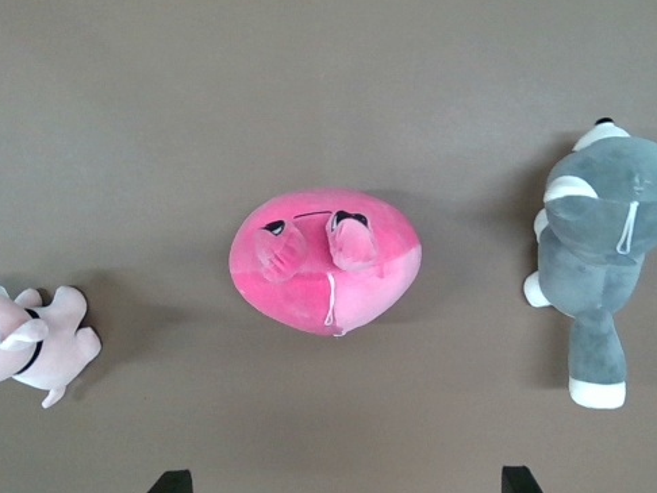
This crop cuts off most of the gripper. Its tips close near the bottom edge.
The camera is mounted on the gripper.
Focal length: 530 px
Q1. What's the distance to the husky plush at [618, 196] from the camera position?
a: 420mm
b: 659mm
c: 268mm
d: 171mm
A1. a

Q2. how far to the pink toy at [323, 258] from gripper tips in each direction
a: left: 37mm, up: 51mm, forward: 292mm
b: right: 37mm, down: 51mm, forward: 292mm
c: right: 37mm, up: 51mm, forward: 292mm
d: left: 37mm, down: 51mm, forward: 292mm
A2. a

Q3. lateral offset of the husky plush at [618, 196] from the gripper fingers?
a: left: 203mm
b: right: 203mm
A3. b

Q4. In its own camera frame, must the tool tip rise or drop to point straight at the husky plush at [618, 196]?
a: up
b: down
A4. a

